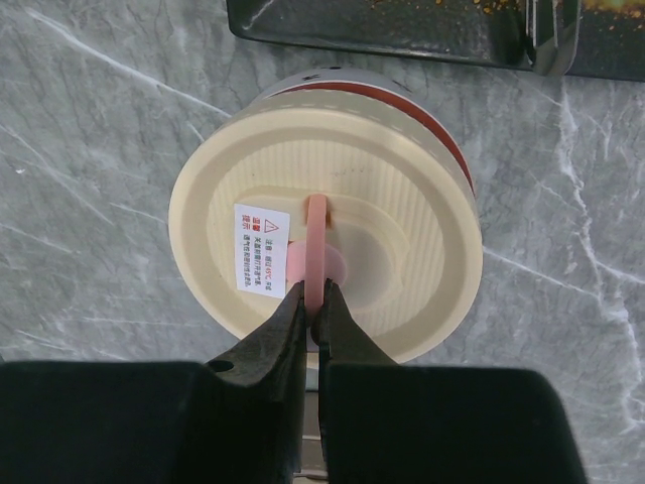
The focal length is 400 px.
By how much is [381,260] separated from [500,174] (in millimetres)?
98

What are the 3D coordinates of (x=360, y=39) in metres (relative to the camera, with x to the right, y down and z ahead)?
(0.011, -0.075, 0.148)

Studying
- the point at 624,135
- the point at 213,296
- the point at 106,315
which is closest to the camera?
the point at 213,296

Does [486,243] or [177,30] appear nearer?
[177,30]

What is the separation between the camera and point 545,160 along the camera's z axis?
194 mm

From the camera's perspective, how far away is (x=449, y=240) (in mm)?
135

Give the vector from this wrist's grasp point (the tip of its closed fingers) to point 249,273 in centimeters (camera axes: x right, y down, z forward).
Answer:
(-2.5, -0.6, 0.1)

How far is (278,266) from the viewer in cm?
14.6

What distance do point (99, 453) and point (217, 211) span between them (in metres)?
0.118

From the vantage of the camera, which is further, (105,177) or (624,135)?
(105,177)

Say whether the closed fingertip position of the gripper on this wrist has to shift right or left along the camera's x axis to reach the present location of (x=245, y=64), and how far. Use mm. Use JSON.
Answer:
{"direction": "left", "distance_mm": 32}

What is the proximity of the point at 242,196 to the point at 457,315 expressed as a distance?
8.8 cm

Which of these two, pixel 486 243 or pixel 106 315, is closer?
pixel 486 243

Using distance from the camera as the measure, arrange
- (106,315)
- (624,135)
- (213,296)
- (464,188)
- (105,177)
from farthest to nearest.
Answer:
1. (106,315)
2. (105,177)
3. (624,135)
4. (213,296)
5. (464,188)

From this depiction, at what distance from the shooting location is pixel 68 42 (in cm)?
17.3

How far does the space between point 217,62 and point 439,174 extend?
116 millimetres

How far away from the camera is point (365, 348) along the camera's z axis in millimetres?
84

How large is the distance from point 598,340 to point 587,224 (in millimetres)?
101

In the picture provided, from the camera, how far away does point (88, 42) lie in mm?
173

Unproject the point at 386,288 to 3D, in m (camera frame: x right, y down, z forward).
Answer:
(0.021, 0.018, 0.149)

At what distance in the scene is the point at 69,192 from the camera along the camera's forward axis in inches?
8.56

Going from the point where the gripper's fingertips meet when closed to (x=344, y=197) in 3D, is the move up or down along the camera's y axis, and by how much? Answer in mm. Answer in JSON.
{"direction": "up", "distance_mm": 33}

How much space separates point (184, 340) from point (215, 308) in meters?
0.143

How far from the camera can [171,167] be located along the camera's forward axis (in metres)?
0.206

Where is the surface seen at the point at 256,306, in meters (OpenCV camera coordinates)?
(-0.030, 0.027, 0.161)

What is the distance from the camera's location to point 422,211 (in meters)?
0.132

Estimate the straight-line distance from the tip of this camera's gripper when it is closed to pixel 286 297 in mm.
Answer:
29
